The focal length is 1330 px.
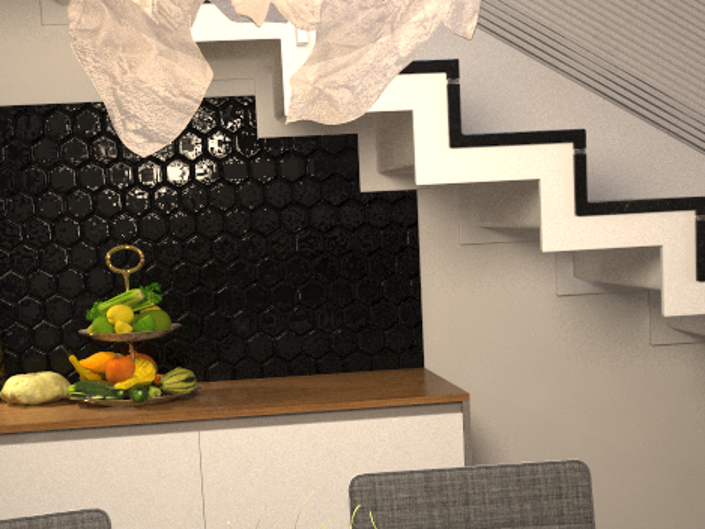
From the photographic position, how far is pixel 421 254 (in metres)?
4.02

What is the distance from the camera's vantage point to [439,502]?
2298mm

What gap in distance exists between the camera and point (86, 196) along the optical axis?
386cm

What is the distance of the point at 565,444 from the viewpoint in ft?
13.5

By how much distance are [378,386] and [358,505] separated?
4.47 ft

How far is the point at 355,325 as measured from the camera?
398cm

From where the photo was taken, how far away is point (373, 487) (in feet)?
7.50

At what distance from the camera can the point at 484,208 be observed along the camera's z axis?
12.8 feet

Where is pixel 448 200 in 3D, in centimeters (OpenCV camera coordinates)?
(29, -19, 402)

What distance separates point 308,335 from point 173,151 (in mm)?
667

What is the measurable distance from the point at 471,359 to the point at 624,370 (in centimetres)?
49

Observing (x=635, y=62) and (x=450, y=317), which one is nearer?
(x=635, y=62)

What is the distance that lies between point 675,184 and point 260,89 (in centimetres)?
129

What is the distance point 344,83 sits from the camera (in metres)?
1.45

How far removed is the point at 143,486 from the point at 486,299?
1269 millimetres

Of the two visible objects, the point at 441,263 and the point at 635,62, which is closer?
the point at 635,62

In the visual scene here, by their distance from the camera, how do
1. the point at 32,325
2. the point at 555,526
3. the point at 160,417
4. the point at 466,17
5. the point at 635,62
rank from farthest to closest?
the point at 32,325 → the point at 160,417 → the point at 635,62 → the point at 555,526 → the point at 466,17

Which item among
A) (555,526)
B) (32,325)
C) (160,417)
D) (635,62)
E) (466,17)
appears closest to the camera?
(466,17)

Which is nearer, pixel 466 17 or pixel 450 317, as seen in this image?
pixel 466 17

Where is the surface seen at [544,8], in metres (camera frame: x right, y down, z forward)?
(0.43, -0.57, 3.07)

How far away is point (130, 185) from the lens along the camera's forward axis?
387 cm

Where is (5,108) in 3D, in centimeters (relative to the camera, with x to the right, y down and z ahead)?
(-98, -44, 382)

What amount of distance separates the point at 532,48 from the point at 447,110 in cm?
23
